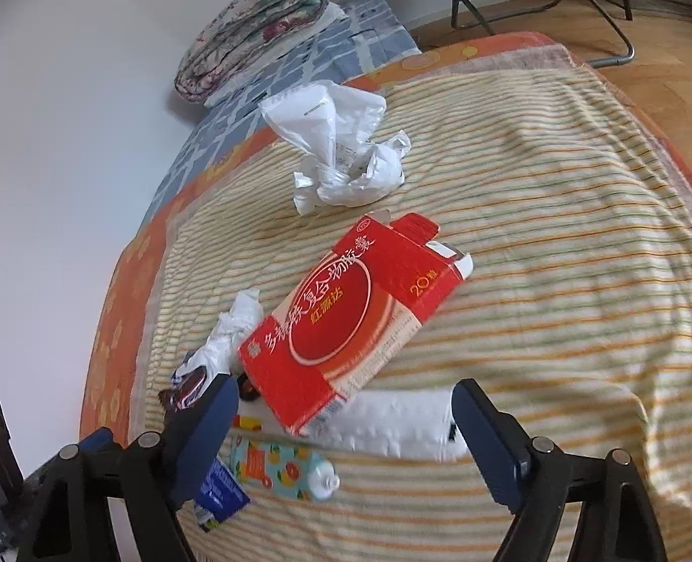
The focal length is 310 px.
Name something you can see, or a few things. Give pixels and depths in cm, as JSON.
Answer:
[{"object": "red carton", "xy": [354, 315], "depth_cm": 18.1}, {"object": "crumpled white bag", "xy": [344, 154], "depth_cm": 22.6}, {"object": "white packet", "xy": [394, 426], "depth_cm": 15.2}]

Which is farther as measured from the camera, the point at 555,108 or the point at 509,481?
the point at 555,108

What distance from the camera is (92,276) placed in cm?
72.4

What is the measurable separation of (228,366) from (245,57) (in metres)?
1.223

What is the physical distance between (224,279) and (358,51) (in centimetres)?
56.7

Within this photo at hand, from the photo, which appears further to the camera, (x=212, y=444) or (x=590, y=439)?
(x=590, y=439)

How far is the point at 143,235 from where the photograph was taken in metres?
0.693

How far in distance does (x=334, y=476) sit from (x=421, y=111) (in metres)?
0.322

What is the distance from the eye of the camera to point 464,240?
0.195 m

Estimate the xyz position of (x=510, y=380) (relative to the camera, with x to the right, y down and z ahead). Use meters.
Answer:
(0.087, 0.052, 0.142)

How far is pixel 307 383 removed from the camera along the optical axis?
0.170 meters

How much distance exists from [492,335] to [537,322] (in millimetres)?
27

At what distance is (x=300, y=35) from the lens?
2.929 feet

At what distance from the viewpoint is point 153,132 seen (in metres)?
1.004

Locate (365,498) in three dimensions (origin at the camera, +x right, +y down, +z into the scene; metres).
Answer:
(0.012, 0.128, 0.151)

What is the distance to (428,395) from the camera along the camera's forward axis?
0.514ft

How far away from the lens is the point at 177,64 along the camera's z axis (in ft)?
3.701
